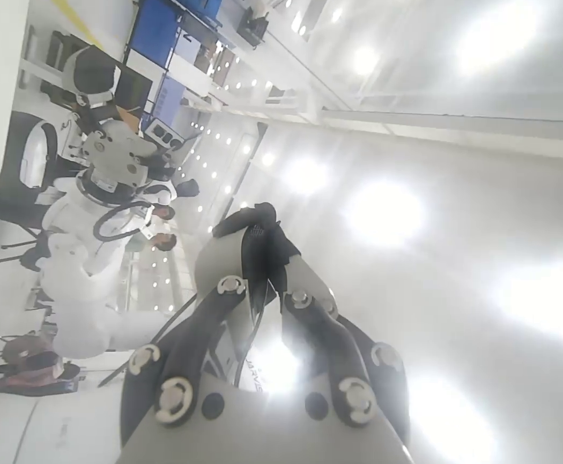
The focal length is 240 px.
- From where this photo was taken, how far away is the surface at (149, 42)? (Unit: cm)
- Somewhere near 493.8 cm.
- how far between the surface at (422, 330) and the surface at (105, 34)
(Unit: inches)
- Straight line: 261.8 in.
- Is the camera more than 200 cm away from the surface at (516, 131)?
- yes
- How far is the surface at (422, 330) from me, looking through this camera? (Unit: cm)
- The surface at (422, 330) sits about 381.4 cm away.
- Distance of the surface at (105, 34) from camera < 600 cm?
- yes
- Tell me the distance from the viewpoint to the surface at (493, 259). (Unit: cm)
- Close to 347.4 cm.
